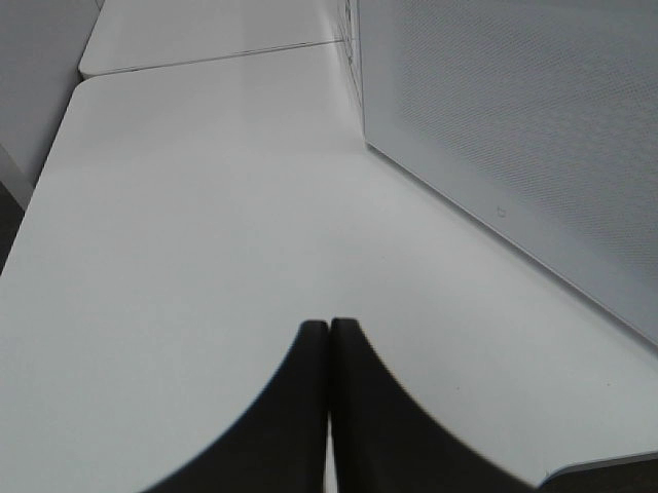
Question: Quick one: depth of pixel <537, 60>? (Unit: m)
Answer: Approximately 0.304 m

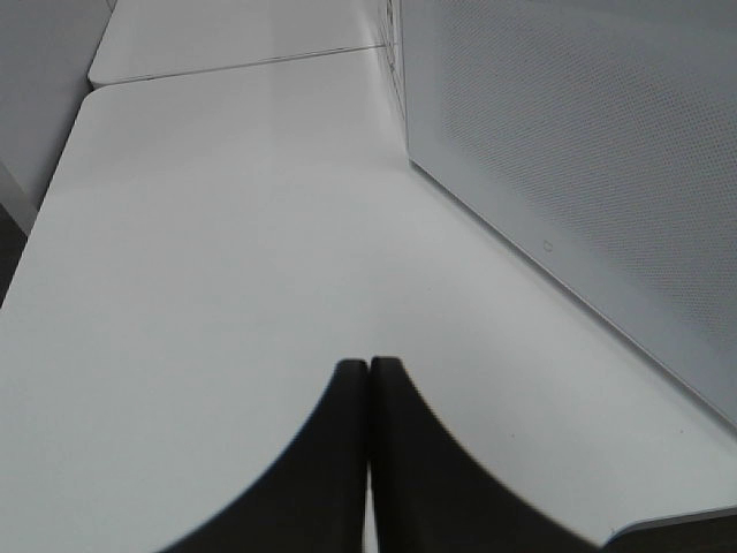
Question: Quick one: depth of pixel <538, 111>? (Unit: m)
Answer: Approximately 0.361 m

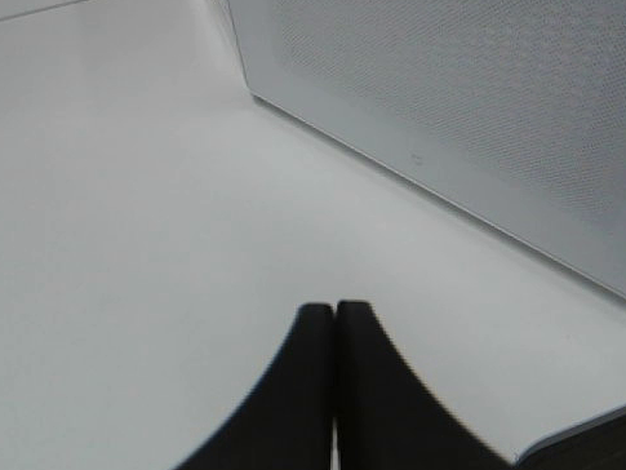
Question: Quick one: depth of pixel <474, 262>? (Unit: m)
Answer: Approximately 0.421 m

